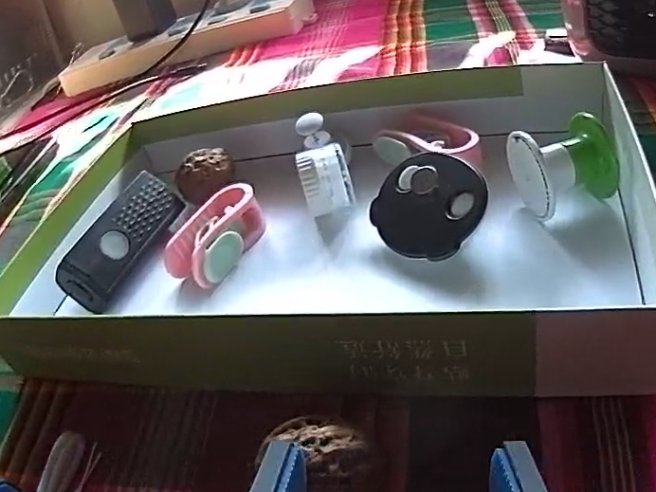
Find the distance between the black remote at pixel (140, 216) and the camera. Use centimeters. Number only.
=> 24
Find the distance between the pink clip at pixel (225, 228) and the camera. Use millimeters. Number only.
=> 223
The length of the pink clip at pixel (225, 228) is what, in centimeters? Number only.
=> 5
